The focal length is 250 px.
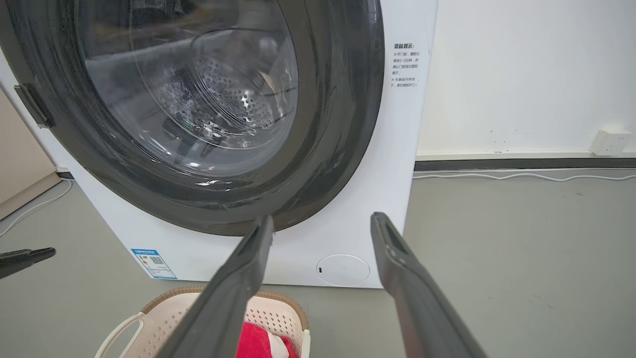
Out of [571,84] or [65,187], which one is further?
[65,187]

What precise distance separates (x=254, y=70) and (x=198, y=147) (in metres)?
0.158

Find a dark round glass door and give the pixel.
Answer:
(198,99)

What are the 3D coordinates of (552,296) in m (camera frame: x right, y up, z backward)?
(0.555, -0.230, -0.555)

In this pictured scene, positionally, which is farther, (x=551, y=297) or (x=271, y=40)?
(x=551, y=297)

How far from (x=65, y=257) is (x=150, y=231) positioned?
0.585 meters

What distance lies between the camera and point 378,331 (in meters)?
0.527

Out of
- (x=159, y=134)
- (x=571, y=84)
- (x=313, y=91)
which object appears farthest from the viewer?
(x=571, y=84)

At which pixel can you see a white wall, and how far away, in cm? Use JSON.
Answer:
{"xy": [521, 74], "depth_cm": 79.6}

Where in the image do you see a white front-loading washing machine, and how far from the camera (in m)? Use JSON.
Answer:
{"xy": [397, 149], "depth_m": 0.389}

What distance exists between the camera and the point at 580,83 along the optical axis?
78.4cm

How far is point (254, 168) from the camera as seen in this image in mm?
392

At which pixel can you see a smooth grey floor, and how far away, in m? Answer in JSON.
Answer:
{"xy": [521, 249], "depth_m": 0.680}

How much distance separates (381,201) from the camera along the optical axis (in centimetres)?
46.1

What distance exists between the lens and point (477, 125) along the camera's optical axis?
934 mm

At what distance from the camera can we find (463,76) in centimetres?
82.2

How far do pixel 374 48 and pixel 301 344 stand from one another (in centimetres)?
41.6

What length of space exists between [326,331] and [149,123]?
1.749ft

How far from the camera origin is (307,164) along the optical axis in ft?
1.189

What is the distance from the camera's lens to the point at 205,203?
1.376 ft

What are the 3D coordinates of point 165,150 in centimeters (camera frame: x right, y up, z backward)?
(-26.1, 8.4, -41.1)

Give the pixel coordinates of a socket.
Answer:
(608, 141)
